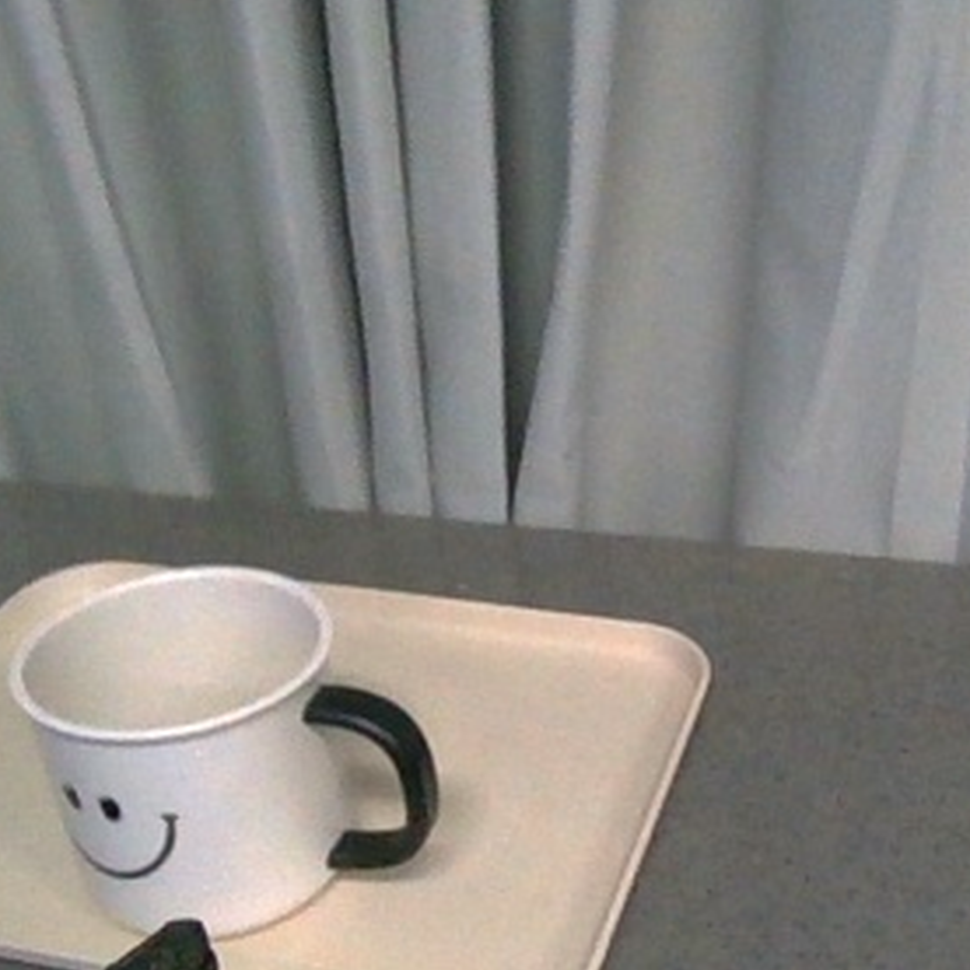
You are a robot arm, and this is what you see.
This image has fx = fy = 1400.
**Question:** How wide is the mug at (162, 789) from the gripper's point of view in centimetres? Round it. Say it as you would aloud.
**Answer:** Ten centimetres

